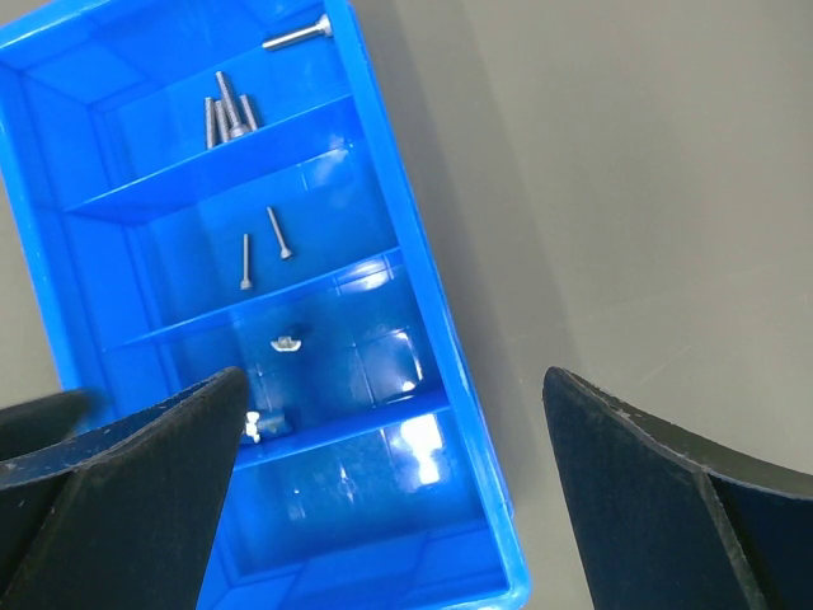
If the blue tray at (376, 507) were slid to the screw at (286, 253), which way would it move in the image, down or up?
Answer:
up
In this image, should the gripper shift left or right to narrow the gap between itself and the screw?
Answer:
left
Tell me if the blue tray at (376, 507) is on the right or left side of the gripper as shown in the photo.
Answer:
left
